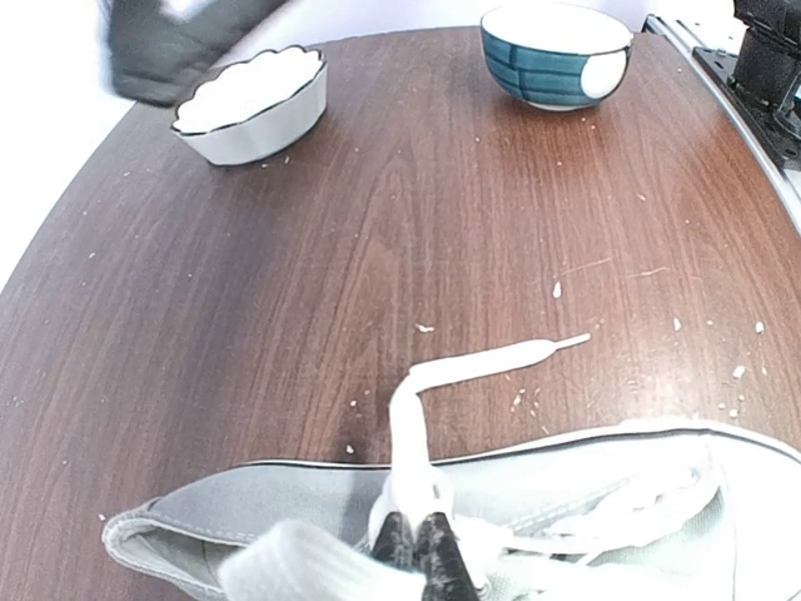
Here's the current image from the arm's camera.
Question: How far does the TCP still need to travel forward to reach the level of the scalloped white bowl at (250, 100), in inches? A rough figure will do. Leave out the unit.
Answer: 12

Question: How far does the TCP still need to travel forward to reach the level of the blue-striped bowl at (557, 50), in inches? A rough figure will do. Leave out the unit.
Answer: 8

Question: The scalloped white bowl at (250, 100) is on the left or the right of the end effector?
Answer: left

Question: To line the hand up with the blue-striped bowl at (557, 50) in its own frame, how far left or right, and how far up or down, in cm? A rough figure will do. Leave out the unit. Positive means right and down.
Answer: [+9, -15]

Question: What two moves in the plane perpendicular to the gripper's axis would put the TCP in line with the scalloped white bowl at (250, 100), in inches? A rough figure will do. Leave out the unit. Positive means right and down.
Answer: [-6, -5]

